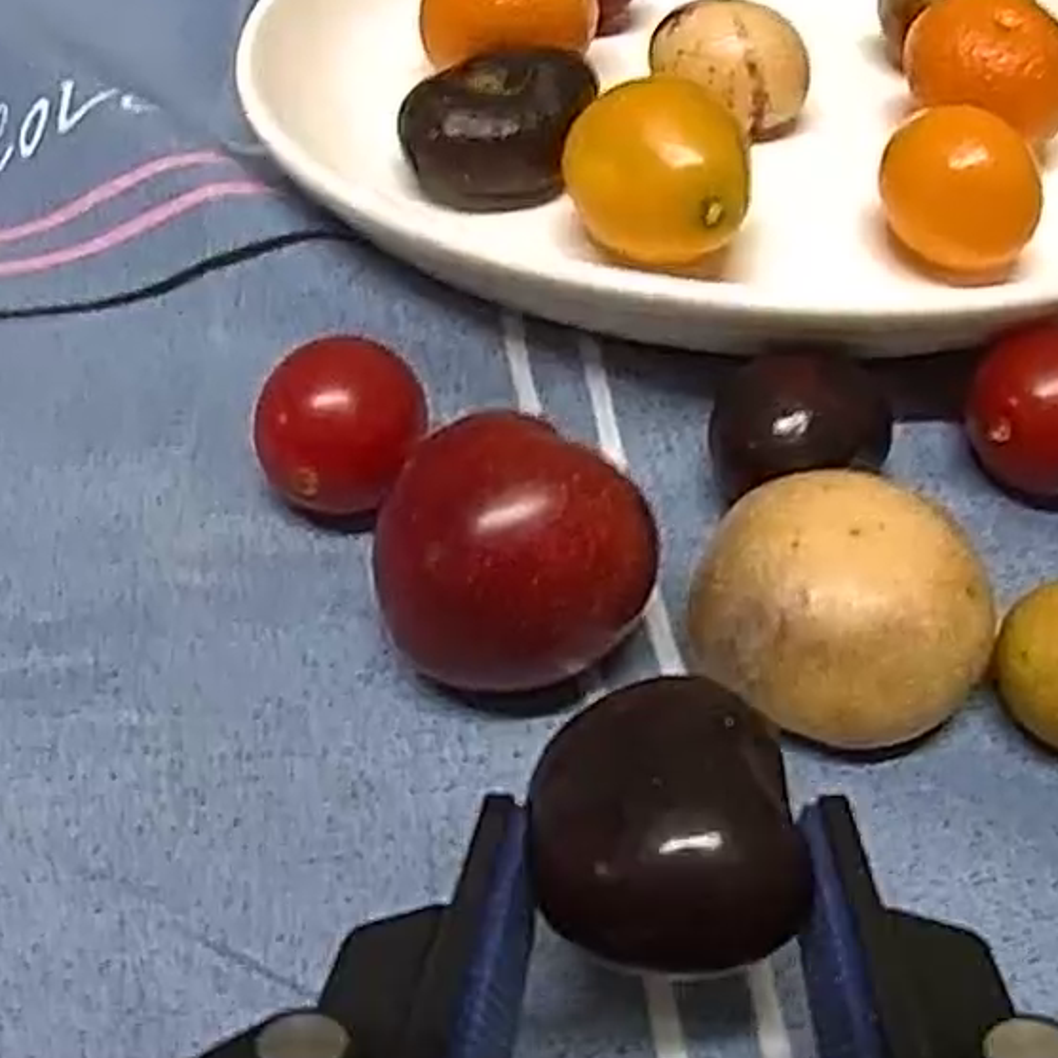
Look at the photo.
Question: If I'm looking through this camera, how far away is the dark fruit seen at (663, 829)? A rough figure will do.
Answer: 11 cm

